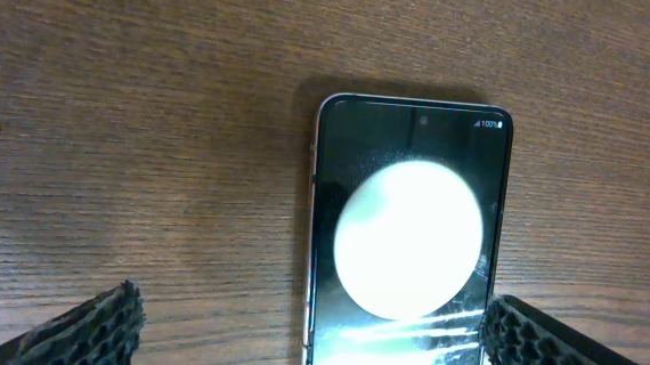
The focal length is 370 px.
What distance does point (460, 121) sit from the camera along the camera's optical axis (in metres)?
0.126

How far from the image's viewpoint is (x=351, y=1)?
12.0cm

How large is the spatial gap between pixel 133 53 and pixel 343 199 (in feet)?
0.249

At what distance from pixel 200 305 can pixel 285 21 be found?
0.095 metres

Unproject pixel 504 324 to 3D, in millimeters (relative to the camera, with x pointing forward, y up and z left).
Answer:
(92, -35, -45)

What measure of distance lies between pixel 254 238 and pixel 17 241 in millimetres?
67

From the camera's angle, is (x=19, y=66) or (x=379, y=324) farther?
(x=379, y=324)

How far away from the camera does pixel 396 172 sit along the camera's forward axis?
0.123m

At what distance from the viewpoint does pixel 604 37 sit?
149 mm

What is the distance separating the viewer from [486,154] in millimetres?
131

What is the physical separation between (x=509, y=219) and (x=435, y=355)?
6.0 cm

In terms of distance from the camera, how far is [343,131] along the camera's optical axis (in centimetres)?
11.8

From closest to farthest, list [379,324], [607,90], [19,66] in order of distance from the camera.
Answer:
[19,66], [379,324], [607,90]

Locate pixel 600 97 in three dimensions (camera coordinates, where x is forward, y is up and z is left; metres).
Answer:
(0.152, 0.035, -0.114)

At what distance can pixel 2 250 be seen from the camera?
0.336 feet

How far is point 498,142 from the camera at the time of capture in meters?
0.131

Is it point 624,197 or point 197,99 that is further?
point 624,197

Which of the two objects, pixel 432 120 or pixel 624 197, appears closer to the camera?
pixel 432 120

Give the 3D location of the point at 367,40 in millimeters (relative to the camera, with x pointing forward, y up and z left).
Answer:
(123, 47, -14)

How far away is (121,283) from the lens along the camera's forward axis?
0.367 feet

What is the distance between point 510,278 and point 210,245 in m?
0.119

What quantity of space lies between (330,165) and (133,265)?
6.8 cm

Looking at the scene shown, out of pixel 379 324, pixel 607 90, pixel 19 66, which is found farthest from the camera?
pixel 607 90
